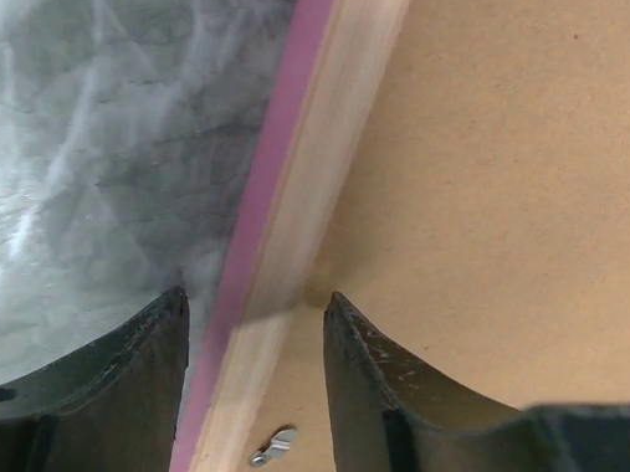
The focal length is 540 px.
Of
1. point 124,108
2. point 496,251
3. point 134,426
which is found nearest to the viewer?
point 134,426

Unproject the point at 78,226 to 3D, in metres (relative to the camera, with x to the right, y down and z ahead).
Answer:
(-0.058, -0.002, 0.127)

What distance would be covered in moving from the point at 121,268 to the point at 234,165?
0.041 meters

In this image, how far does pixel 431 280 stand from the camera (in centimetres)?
16.5

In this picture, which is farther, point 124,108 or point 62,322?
point 62,322

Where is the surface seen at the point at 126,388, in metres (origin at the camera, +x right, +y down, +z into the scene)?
(-0.030, 0.024, 0.083)

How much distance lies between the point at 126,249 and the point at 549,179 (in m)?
0.120

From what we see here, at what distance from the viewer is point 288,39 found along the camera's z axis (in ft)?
0.390

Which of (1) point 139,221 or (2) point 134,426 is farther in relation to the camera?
(1) point 139,221

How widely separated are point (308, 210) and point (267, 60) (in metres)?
0.037

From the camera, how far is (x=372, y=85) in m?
0.122

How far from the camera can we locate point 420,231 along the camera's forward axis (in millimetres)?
153

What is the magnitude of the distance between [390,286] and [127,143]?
84 mm

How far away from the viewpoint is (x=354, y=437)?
0.074 m

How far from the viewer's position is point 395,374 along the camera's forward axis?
8.9cm

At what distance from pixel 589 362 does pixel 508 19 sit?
15.2 cm

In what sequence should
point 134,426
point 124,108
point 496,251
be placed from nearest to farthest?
1. point 134,426
2. point 124,108
3. point 496,251

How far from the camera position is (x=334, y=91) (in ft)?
0.391

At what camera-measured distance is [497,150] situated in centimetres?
14.6

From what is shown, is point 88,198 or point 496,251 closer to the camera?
point 88,198

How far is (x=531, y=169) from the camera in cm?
15.4

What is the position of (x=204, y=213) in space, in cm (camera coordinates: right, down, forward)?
(-2.9, -0.6, 13.7)

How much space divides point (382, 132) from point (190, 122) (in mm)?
46
